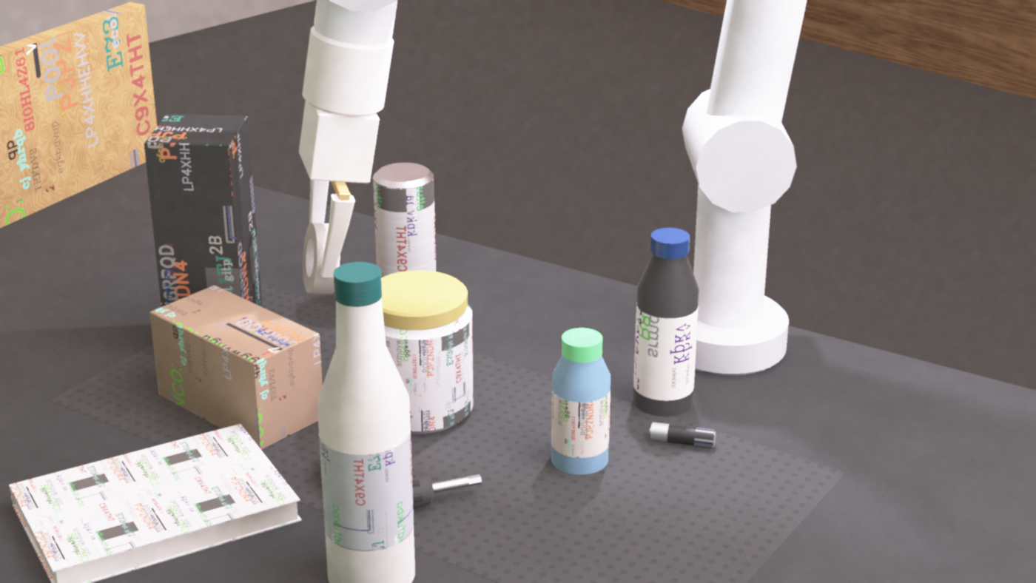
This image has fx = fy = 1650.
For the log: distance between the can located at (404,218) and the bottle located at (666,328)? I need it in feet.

0.9 feet

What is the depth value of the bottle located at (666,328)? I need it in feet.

4.2 feet

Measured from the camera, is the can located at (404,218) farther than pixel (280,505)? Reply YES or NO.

YES

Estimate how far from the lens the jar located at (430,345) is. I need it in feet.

4.1 feet

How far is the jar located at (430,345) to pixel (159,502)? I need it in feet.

0.8 feet

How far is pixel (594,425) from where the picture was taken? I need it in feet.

4.0 feet

